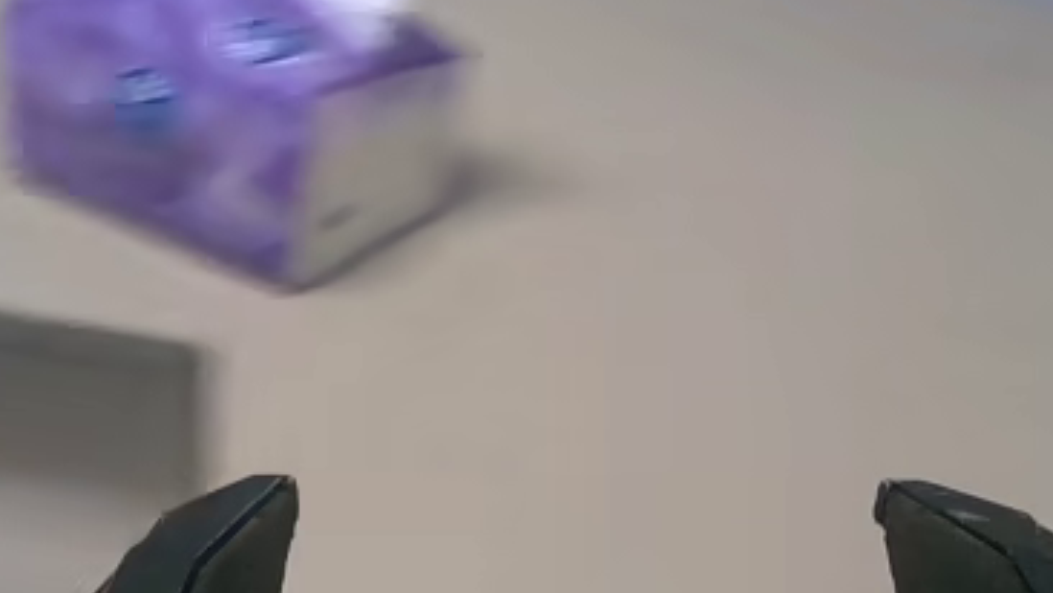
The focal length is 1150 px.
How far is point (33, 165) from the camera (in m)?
0.38
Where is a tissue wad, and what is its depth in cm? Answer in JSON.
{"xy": [185, 96], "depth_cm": 33.6}
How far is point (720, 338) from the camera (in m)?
0.37
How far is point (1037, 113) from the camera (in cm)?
64.9
